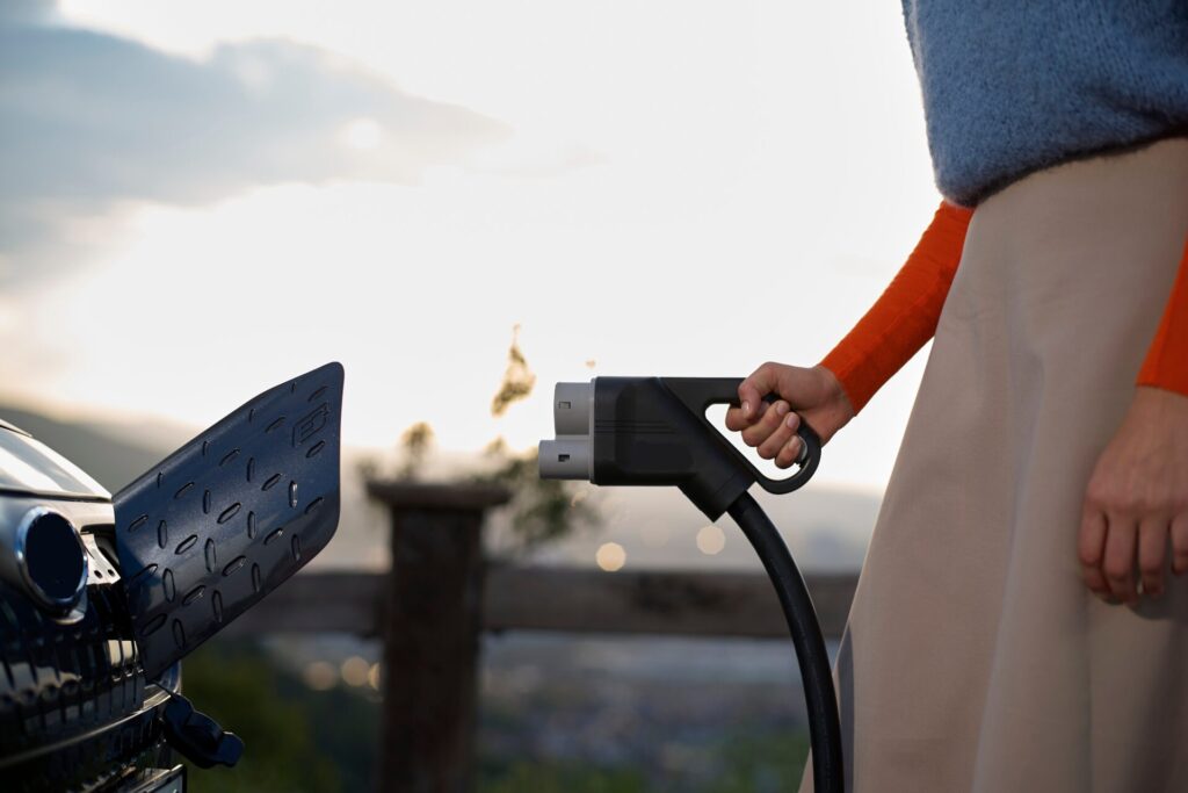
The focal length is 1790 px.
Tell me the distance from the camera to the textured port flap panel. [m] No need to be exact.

1.3

